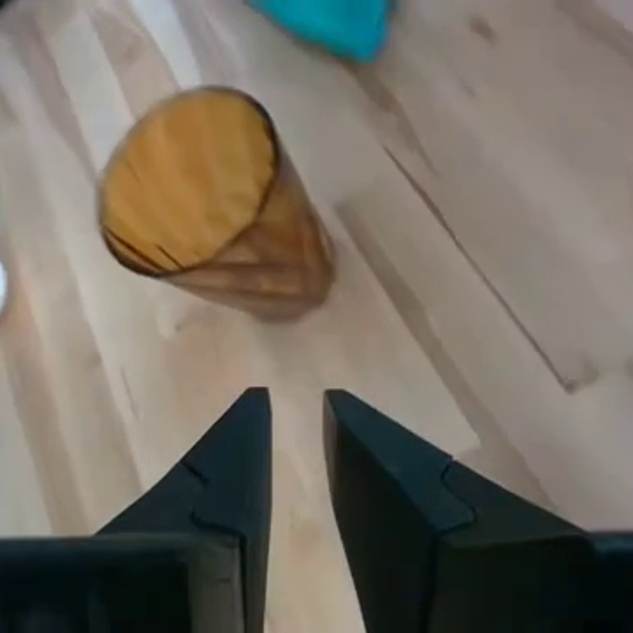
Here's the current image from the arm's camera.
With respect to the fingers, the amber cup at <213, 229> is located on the left.
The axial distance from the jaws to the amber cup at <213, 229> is 23.0 cm.
